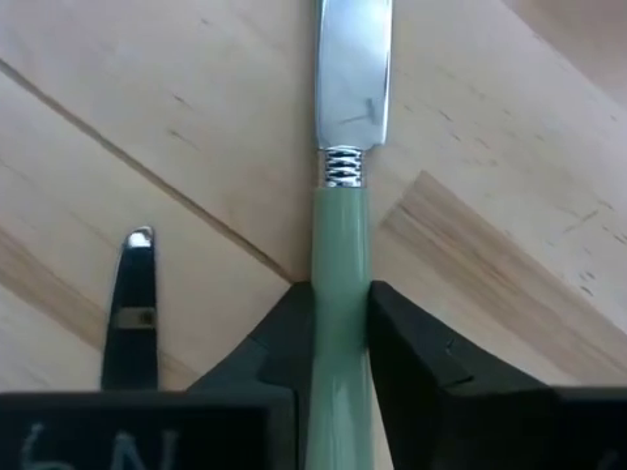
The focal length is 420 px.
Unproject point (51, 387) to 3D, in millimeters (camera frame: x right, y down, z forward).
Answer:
(-63, 37, 100)

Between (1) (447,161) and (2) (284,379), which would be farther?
(1) (447,161)

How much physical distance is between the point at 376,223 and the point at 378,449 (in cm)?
5.7

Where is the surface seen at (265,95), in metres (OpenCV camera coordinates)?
(-0.011, -0.032, 0.096)

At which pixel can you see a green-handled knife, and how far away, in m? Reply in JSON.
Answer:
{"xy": [352, 106], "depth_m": 0.096}

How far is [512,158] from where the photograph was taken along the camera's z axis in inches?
4.02

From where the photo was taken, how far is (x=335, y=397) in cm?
9.5

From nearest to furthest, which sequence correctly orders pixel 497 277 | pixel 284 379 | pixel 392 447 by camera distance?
pixel 284 379, pixel 392 447, pixel 497 277

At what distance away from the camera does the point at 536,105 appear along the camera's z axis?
10.1 cm

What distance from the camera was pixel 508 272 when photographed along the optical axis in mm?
106

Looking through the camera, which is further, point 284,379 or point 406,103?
point 406,103

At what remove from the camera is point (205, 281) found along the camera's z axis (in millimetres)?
100

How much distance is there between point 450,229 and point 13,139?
0.10 meters

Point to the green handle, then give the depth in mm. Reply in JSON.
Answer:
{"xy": [340, 261], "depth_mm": 95}

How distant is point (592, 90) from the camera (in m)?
0.10

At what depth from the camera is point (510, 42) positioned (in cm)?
9.9

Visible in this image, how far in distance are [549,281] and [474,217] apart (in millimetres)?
26

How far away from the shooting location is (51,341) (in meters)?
0.10

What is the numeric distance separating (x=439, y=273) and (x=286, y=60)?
0.202ft
